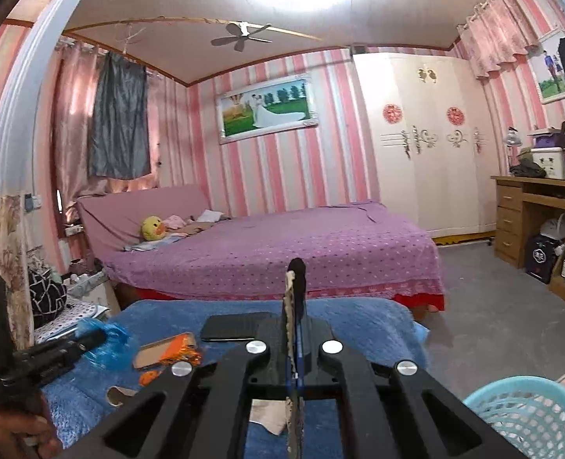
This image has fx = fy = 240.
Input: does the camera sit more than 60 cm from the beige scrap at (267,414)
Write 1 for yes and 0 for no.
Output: 0
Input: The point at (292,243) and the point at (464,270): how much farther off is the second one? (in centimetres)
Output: Around 25 cm
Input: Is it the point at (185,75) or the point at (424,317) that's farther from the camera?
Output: The point at (185,75)
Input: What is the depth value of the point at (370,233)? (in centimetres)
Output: Around 115 cm
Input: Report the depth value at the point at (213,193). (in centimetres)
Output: Around 325 cm
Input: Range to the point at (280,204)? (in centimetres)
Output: Around 309 cm
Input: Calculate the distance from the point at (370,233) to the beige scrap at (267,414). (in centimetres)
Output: Around 104 cm
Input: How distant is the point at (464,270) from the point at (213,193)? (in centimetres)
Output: Around 309 cm
